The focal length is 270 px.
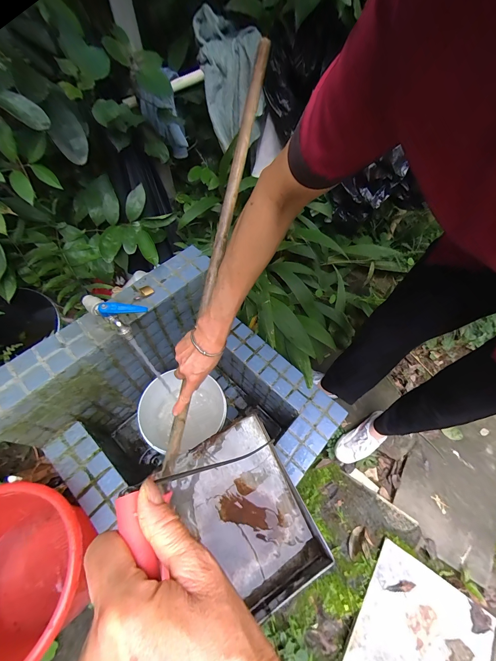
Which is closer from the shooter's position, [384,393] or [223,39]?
[223,39]

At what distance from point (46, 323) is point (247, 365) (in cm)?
65.6

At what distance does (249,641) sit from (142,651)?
0.145 ft

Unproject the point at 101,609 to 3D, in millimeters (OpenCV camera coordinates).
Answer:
(-62, 119, 116)

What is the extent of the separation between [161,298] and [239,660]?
2.046 ft

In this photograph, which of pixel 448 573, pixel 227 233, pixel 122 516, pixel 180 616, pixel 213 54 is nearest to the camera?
pixel 180 616

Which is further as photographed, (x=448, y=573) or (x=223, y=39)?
(x=448, y=573)

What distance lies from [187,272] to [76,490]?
56.9 cm

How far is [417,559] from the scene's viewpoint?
2.719 feet

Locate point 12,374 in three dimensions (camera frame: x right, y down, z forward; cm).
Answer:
(-47.4, 8.9, 55.0)

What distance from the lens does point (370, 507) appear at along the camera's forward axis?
35.29 inches

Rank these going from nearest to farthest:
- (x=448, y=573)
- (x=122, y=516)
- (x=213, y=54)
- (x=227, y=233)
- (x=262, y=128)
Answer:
(x=122, y=516), (x=227, y=233), (x=213, y=54), (x=262, y=128), (x=448, y=573)

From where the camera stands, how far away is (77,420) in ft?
2.345

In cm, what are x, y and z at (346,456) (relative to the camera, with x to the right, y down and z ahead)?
(33.3, 42.4, 92.2)

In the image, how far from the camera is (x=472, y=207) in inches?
8.19

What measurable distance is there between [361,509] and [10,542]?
97.1 cm

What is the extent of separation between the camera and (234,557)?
0.578m

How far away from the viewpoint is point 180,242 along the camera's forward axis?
0.771m

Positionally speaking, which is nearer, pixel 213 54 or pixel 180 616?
pixel 180 616

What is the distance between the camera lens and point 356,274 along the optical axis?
99.7cm

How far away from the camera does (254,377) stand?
81.0cm

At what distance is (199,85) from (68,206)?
491 mm

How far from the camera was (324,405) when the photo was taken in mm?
744
